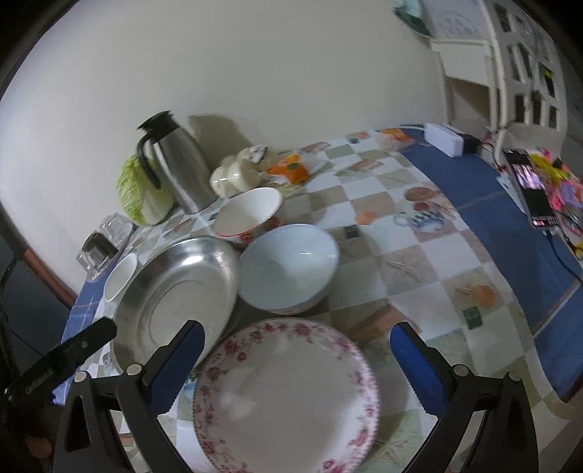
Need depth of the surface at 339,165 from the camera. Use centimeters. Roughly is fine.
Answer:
Around 45 centimeters
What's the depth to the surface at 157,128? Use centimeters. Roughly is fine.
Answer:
Around 37 centimeters
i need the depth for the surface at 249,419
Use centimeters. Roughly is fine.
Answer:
Around 17 centimeters
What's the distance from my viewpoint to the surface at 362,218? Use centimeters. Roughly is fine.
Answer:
Around 32 centimeters
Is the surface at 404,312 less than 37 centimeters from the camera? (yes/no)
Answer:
Yes
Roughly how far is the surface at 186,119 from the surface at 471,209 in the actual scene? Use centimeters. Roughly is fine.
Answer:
Around 68 centimeters
